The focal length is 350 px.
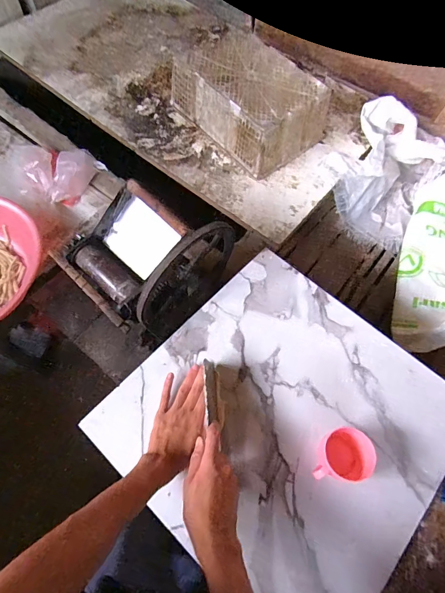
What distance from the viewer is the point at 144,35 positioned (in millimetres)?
1459

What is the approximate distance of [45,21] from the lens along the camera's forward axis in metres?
1.473

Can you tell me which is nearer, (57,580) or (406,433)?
(57,580)

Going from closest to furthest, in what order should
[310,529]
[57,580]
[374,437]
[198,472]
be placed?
[57,580] → [198,472] → [310,529] → [374,437]

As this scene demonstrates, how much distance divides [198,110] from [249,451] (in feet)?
3.537

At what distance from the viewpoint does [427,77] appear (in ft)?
4.116

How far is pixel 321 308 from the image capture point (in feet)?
2.322

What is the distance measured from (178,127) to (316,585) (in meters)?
1.263

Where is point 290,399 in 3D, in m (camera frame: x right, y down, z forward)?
(0.120, 0.180, 0.623)

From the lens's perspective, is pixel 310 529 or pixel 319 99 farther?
pixel 319 99

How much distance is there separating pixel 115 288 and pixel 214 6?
1559 mm

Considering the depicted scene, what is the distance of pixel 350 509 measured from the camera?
552 millimetres

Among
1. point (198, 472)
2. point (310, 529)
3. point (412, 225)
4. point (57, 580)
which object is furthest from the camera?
point (412, 225)

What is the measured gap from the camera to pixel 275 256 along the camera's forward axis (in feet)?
2.508

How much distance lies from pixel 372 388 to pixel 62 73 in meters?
1.512

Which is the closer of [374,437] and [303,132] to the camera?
[374,437]

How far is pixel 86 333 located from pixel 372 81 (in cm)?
136.5

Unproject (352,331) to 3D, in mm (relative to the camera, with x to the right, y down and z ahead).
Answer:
(251, 68, 687)

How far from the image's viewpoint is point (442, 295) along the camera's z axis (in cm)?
99.4

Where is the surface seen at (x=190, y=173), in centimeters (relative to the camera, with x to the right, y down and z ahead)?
(-10.2, -39.4, 113.8)

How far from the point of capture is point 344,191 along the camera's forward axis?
1.180 metres

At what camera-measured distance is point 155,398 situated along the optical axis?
0.619 metres

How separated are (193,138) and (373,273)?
77.7 cm
